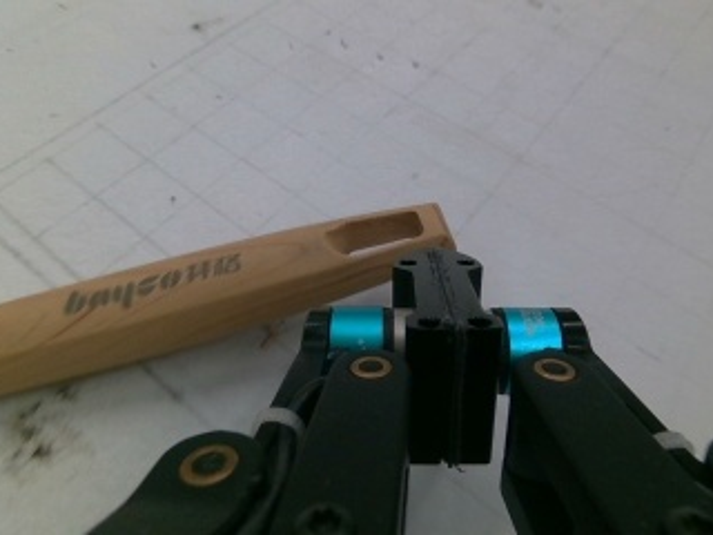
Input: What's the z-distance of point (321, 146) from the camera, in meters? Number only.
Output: 0.165
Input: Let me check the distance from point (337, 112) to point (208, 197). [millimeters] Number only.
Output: 56
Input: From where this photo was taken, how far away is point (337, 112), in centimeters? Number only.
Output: 17.4
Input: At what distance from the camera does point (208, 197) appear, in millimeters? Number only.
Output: 154
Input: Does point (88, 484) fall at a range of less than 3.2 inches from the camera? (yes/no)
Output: No.
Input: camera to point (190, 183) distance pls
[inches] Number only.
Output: 6.2
